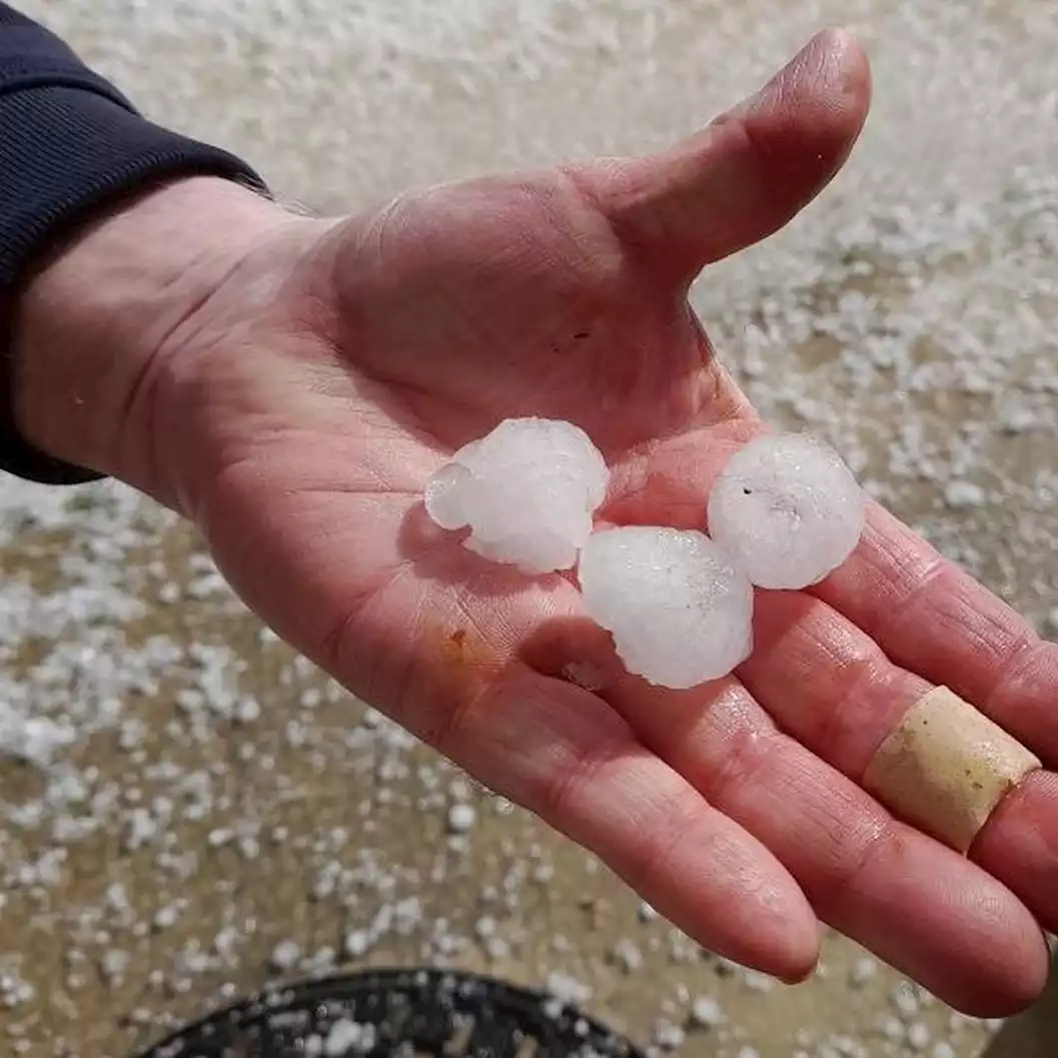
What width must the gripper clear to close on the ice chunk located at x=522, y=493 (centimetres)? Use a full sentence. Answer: The physical width of the ice chunk located at x=522, y=493 comes out to 2.9 cm.
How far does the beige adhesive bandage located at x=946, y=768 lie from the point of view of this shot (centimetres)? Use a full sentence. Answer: The scene depth at the beige adhesive bandage located at x=946, y=768 is 31.6 cm.
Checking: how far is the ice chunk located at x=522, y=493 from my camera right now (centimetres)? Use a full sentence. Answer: The depth of the ice chunk located at x=522, y=493 is 33.5 cm.
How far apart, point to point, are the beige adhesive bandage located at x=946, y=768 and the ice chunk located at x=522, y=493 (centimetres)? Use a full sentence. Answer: The real-world distance between the beige adhesive bandage located at x=946, y=768 and the ice chunk located at x=522, y=493 is approximately 7.6 cm.
